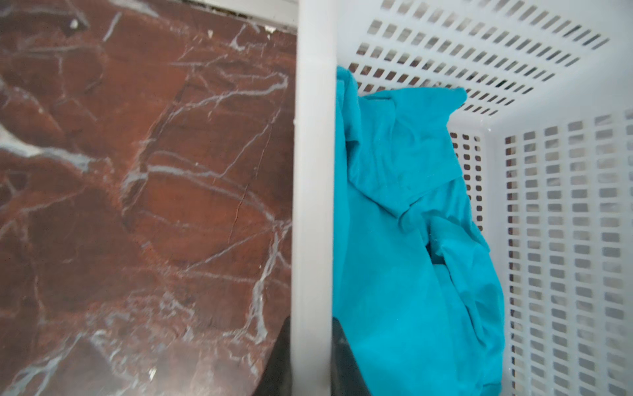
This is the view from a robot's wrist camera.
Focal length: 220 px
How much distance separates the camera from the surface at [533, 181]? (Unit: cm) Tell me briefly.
Along the camera's viewing axis, the surface at [533, 181] is 19.8 cm out.
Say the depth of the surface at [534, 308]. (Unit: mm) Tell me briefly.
The surface at [534, 308] appears at a camera distance of 199 mm.
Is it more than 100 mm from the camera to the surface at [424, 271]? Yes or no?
yes
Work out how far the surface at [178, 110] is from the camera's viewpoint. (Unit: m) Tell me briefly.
The range from the camera to the surface at [178, 110] is 0.156 m.
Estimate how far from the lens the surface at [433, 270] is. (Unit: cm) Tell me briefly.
The range from the camera to the surface at [433, 270] is 17.6 cm.
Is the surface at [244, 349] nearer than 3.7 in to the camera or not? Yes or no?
no
